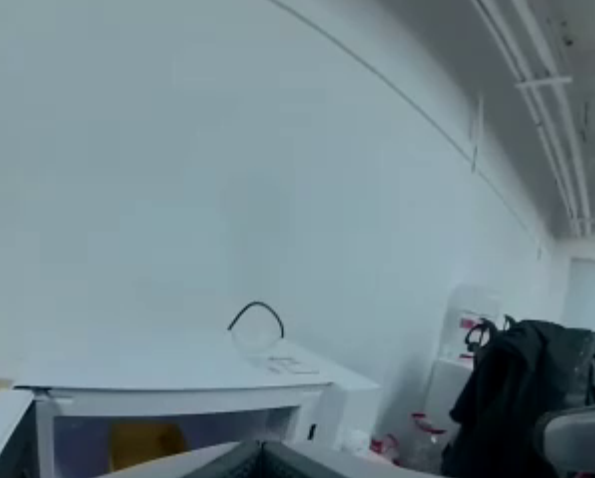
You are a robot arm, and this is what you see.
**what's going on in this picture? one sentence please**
it's a tilted view of a room with a big pale wall, an open-fronted white box-like unit with something yellow inside, and dark fabric and clear containers with red parts off to the right.

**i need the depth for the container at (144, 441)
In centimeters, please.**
35.3 centimeters

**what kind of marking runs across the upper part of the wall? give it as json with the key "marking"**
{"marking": "thin dark line"}

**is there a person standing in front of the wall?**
no, there's nobody in front of the wall.

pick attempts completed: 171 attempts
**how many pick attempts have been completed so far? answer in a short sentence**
171 pick attempts have been completed.

